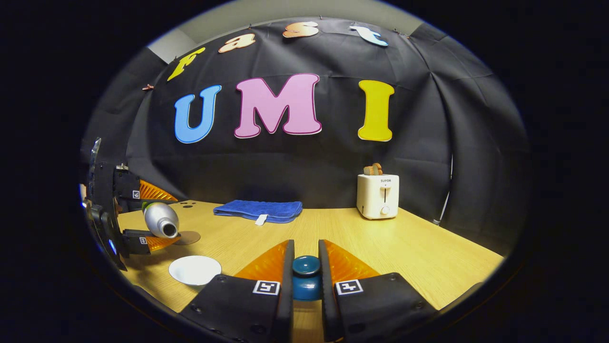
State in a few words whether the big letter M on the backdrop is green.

No, it's pink.

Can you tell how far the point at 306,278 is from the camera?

8.4 centimetres

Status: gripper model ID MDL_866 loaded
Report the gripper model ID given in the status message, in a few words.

MDL_866

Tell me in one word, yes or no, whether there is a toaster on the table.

Yes

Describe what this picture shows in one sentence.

A fisheye view of a wooden table with a white toaster, a folded blue towel, a white bowl and a teal object between two orange gripper fingers, in front of a black backdrop with colourful letters.

